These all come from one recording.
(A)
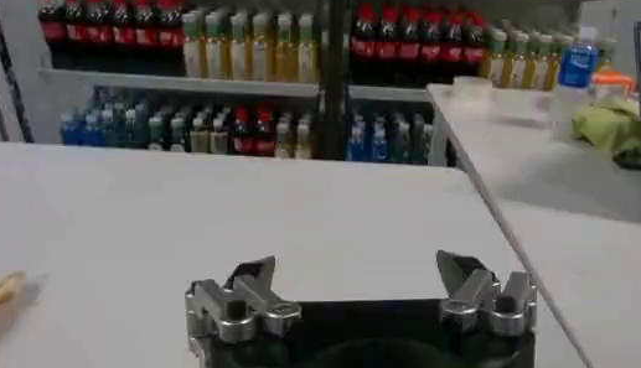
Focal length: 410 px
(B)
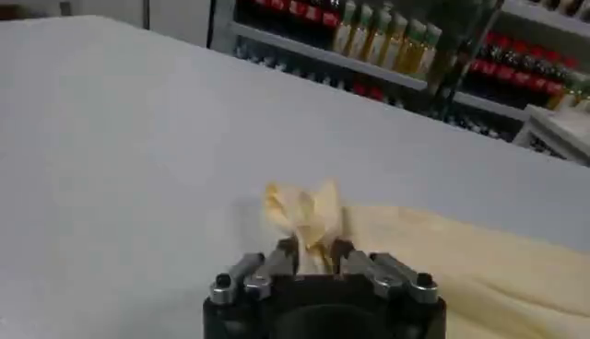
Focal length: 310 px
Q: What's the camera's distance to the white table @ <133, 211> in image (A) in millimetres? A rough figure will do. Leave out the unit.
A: 490
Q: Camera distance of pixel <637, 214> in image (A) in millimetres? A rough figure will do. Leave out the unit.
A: 520
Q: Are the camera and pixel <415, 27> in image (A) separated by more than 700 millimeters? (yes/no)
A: yes
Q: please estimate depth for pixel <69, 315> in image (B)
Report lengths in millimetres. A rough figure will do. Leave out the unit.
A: 152
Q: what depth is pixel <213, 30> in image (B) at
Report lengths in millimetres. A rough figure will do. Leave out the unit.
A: 1192
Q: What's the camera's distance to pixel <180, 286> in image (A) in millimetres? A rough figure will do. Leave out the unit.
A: 380
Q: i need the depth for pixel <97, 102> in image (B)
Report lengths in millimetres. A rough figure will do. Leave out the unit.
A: 326
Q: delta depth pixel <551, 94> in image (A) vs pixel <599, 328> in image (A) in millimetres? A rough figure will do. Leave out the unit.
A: 755
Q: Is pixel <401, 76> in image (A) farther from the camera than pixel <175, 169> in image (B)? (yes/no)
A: yes
